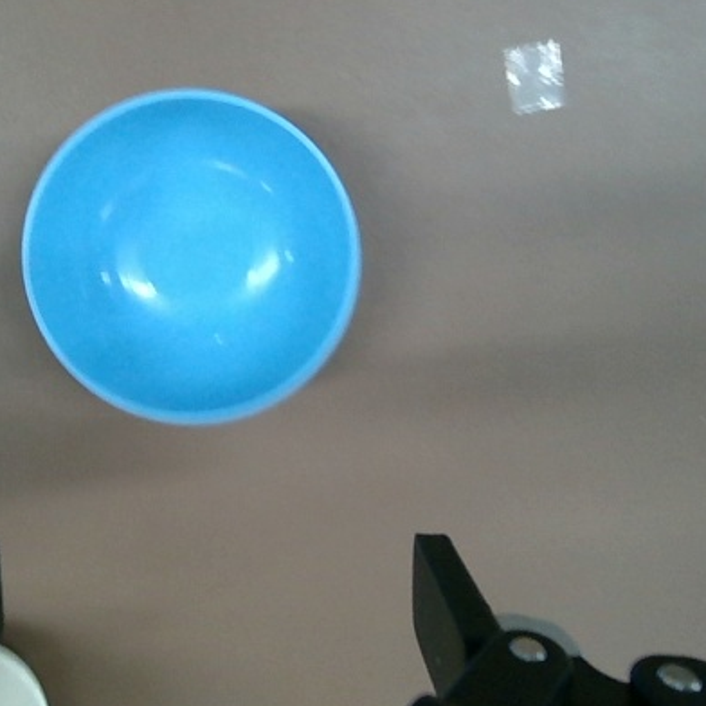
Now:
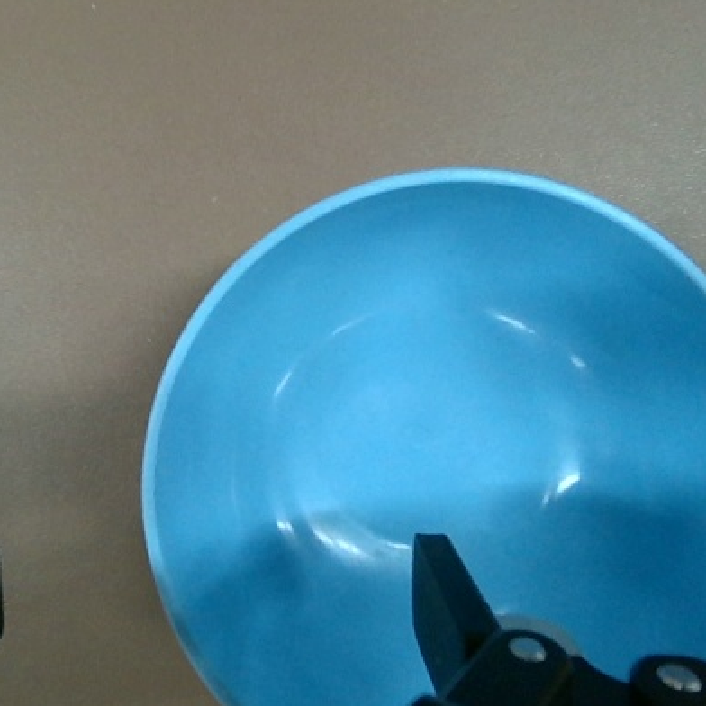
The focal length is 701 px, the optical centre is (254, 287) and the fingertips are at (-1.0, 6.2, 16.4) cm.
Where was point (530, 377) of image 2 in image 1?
[247, 201]
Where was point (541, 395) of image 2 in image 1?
[252, 211]
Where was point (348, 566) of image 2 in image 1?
[153, 310]
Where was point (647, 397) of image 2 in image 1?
[298, 210]
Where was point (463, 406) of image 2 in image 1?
[212, 219]
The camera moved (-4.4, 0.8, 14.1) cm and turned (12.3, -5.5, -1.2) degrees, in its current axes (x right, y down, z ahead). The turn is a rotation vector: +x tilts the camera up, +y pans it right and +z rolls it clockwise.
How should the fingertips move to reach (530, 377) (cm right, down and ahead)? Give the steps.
Match in image 1: (247, 201)
Lens distortion: small
With the camera's turn undone = (247, 201) rotated by (-12.3, 5.5, 1.2) degrees = (315, 353)
Shift in x = 315 - 530 = -215 px
Pixels from centre = 315 - 254 = 61 px
Depth = (focal length * move right - pixels from centre * move ahead) / shift = (701 * (-4.4) - 61 * 14.1) / (-215) = (-3084.4 - 860.1) / (-215) = -3944.5 / (-215) = 18.3 cm
Right of the camera = (x - centre x) * depth / focal length = (530 - 254) * 18.3 / 701 = 7.2 cm
Down from the camera = (y - centre y) * depth / focal length = (377 - 287) * 18.3 / 701 = 2.3 cm
From the fingertips = (right, down, depth) - fingertips = (7.2, 2.3, 18.3) - (-1.0, 6.2, 16.4) = (8.2, -3.9, 1.9) cm
Between the fingers? no
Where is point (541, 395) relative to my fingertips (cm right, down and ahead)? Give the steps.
Match in image 1: (252, 211)
Lens distortion: small
With the camera's turn undone = (252, 211) rotated by (-12.3, 5.5, 1.2) degrees = (320, 363)
Shift in x = 320 - 541 = -221 px
Pixels from centre = 320 - 254 = 66 px
Depth = (focal length * move right - pixels from centre * move ahead) / shift = (701 * (-4.4) - 66 * 14.1) / (-221) = (-3084.4 - 930.6) / (-221) = -4015 / (-221) = 18.2 cm
Right of the camera = (x - centre x) * depth / focal length = (541 - 254) * 18.2 / 701 = 7.5 cm
Down from the camera = (y - centre y) * depth / focal length = (395 - 287) * 18.2 / 701 = 2.8 cm
From the fingertips = (right, down, depth) - fingertips = (7.5, 2.8, 18.2) - (-1.0, 6.2, 16.4) = (8.5, -3.4, 1.8) cm
Between the fingers? no
